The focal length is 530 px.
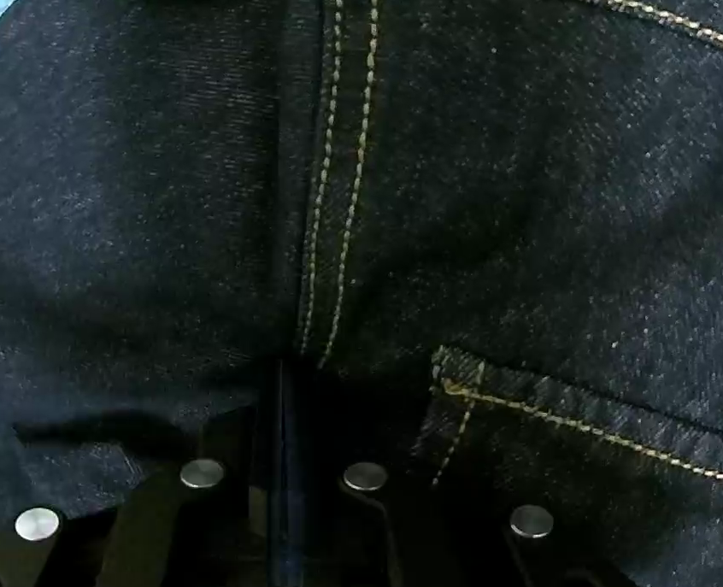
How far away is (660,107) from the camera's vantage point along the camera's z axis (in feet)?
0.240

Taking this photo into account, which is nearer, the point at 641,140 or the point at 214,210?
the point at 641,140

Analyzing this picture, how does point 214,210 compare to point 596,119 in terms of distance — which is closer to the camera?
point 596,119

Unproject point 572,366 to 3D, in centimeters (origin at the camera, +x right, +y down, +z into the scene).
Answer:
(3.8, 1.3, 8.9)

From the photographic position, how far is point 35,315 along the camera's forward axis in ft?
0.376

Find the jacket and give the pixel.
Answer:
[579,163]

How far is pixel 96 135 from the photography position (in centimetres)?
10.0

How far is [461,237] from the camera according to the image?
93 mm

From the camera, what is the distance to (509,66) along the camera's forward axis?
0.268ft

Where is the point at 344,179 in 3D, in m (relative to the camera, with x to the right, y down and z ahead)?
(-0.003, -0.021, 0.095)

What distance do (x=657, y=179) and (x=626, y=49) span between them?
21 mm

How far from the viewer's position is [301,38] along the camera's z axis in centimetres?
9.1

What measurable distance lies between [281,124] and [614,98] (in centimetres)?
6.1

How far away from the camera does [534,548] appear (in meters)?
0.072

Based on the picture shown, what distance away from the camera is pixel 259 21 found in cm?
9.5

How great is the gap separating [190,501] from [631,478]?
3.01 inches

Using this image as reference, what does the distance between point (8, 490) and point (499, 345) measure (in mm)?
151
